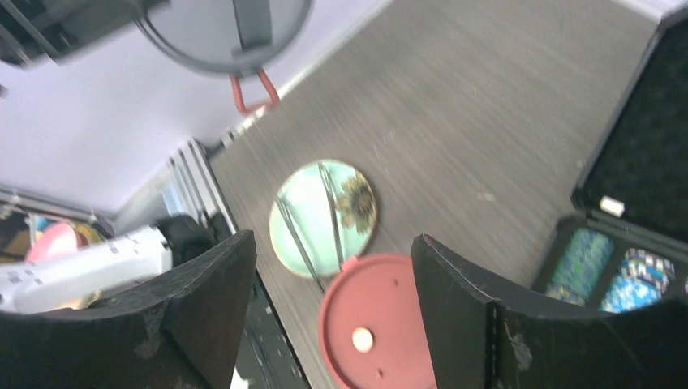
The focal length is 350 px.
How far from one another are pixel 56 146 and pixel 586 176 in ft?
2.81

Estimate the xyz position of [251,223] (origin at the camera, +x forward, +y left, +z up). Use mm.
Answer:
(666, 168, -46)

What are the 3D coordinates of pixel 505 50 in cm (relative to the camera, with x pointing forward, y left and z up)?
(56.2, -26.7, 23.9)

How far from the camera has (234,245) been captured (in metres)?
0.12

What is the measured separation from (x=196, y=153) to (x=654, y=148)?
0.78 meters

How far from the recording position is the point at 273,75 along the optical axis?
0.78 meters

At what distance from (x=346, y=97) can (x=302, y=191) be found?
0.20 meters

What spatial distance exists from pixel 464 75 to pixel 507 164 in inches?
6.87

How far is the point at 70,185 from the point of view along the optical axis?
728 millimetres

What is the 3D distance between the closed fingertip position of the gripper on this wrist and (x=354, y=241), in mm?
401

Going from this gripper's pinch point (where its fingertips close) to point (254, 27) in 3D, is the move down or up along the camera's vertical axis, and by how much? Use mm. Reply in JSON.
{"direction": "up", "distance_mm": 139}

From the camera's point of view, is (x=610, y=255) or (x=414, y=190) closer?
(x=610, y=255)

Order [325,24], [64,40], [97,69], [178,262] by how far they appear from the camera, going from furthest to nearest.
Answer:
[325,24], [97,69], [178,262], [64,40]

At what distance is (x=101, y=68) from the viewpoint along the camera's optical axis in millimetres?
596

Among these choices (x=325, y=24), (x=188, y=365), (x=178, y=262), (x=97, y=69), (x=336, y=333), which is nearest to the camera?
(x=188, y=365)

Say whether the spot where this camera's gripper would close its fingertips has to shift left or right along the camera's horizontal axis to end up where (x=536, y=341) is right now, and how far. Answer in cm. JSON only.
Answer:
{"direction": "right", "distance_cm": 3.5}

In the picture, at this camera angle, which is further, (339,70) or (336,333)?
(339,70)

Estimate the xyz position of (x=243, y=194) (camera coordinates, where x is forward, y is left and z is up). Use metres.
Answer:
(0.696, 0.190, 0.008)

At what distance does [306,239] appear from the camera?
23.03 inches

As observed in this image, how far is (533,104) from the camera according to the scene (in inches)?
20.30

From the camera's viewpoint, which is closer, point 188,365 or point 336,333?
point 188,365

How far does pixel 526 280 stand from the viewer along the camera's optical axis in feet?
1.47

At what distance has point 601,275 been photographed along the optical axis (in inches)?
14.71

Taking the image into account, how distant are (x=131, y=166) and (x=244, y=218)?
0.32 m

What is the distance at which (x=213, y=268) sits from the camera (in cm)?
10.2

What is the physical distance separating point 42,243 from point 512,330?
99.7cm

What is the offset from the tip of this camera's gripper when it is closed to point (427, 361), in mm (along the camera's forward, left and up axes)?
(175, -85, -133)
